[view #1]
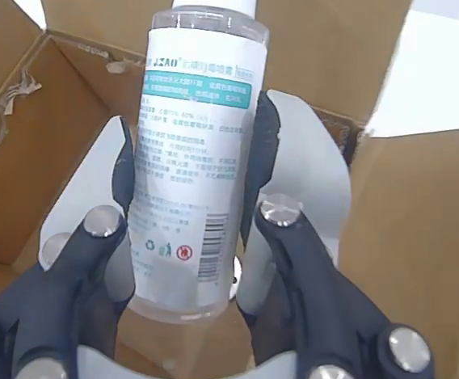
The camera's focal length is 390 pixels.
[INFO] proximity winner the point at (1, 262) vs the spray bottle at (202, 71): the spray bottle at (202, 71)
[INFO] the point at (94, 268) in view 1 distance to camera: 81 mm
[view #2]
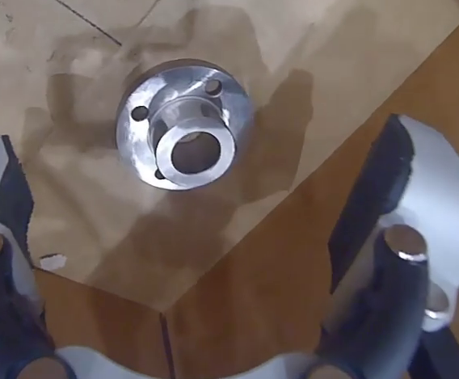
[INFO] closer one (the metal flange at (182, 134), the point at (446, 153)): the point at (446, 153)
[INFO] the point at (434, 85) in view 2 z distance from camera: 168 mm
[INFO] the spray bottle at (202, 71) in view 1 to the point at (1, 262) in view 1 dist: 408 mm
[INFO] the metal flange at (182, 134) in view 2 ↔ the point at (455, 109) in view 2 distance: 112 mm
